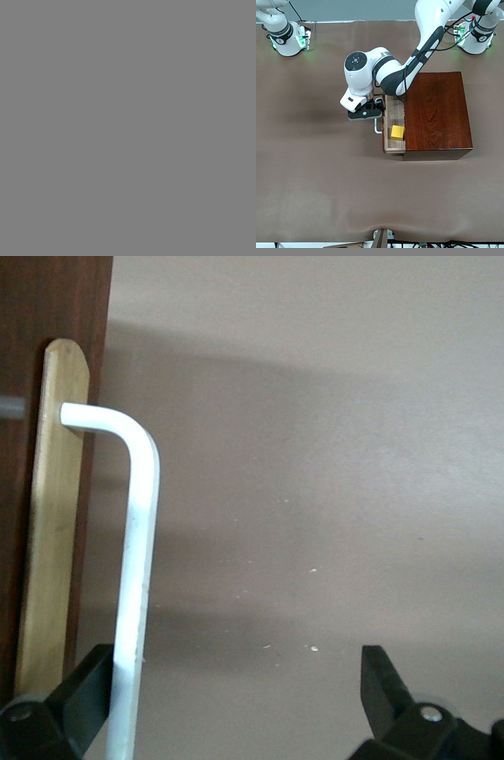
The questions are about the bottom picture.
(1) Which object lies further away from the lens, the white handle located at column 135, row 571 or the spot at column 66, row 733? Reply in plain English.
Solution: Depth comparison of the white handle located at column 135, row 571 and the spot at column 66, row 733: the farther is the white handle located at column 135, row 571.
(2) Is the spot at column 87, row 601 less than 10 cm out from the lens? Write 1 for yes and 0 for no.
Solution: 0
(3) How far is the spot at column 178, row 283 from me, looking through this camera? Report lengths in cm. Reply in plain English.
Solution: Looking through the camera, the spot at column 178, row 283 is about 28.1 cm away.
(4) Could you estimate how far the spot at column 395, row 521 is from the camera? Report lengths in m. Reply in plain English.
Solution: The spot at column 395, row 521 has a depth from the camera of 0.277 m.
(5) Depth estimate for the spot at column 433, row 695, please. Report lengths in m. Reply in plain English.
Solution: The range from the camera to the spot at column 433, row 695 is 0.278 m.
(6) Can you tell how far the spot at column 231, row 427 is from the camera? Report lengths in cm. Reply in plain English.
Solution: From the lens, the spot at column 231, row 427 is about 28.2 cm away.
